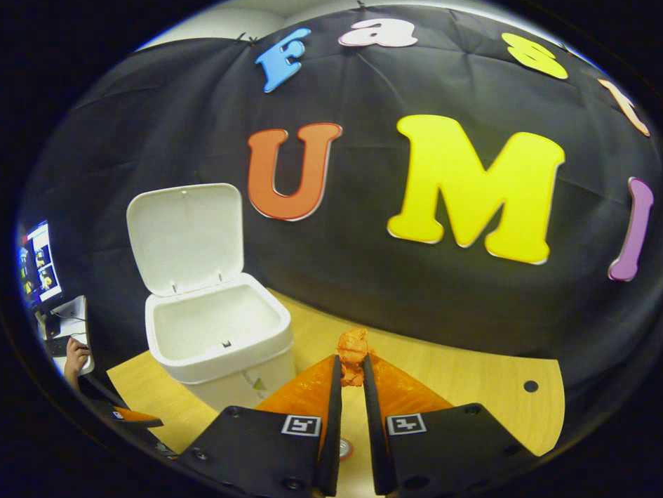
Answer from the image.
### Give the pixel coordinates of the lid.
186,236

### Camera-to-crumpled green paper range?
I can't spot any crumpled green paper.

### Between point 238,167 and point 384,399, which is at greater depth?
Point 238,167

